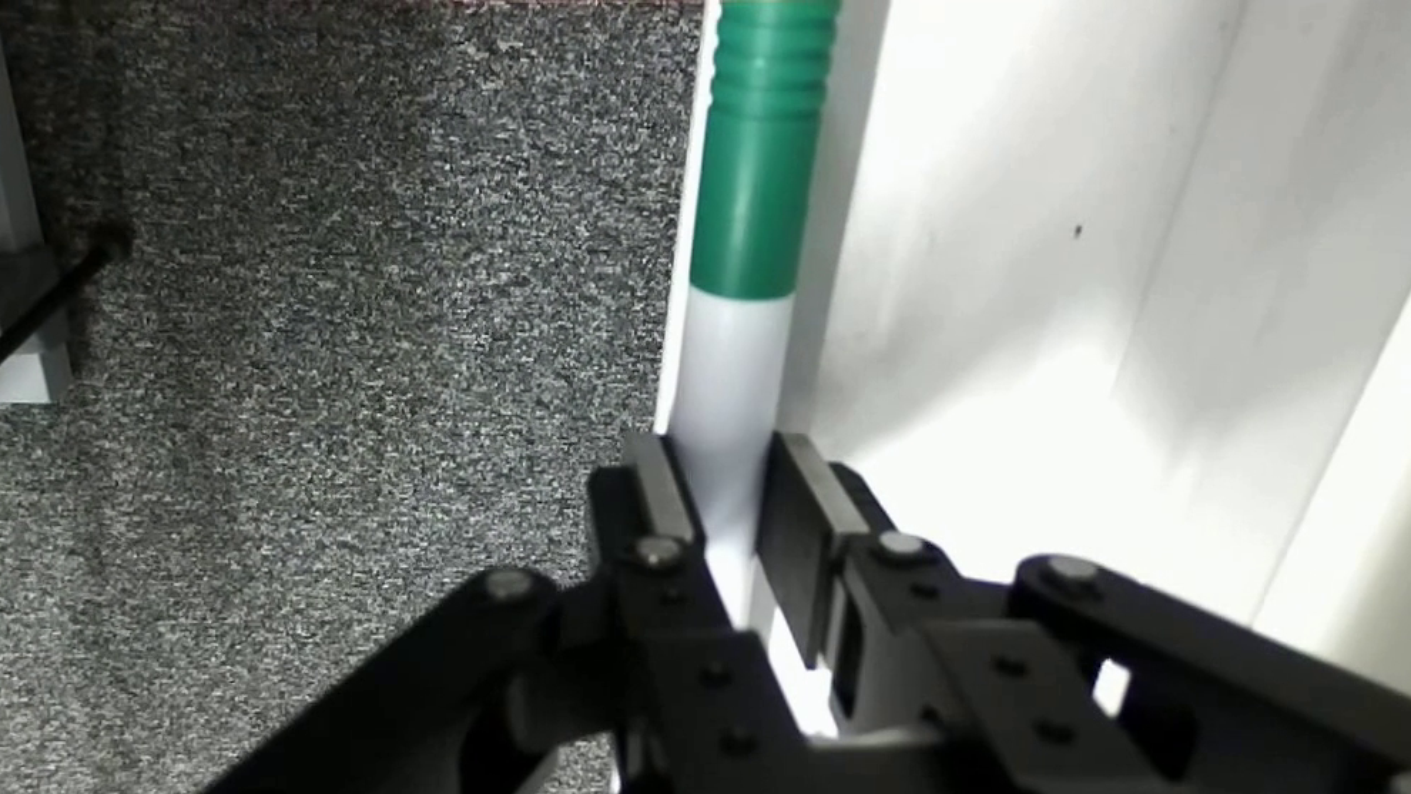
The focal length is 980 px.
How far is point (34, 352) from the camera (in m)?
0.77
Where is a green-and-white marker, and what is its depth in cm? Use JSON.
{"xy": [720, 411], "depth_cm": 16.6}
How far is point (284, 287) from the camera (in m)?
0.80
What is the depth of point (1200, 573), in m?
0.16
